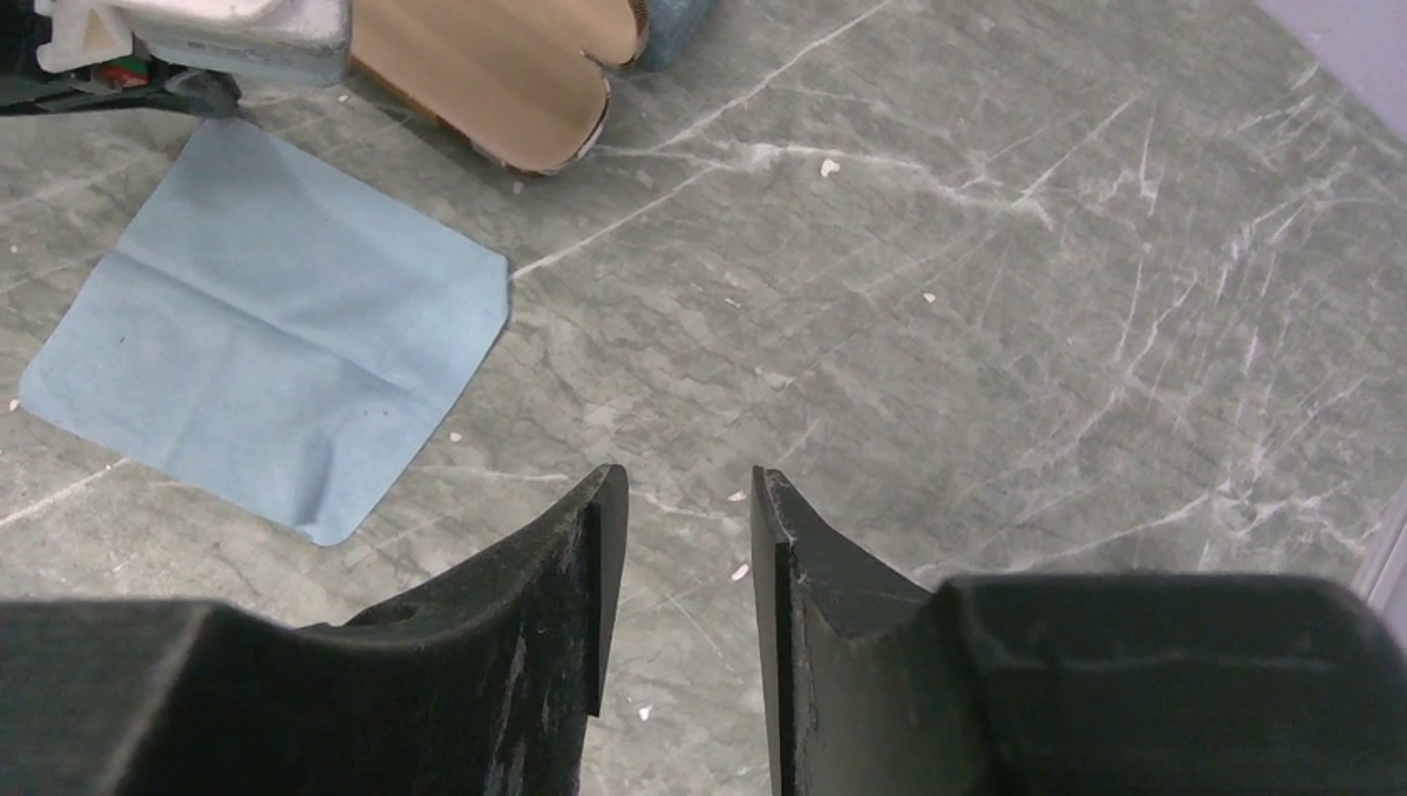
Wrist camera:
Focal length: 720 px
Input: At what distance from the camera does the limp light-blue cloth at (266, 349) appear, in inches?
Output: about 11.0 inches
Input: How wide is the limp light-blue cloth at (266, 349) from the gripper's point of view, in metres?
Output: about 0.138 metres
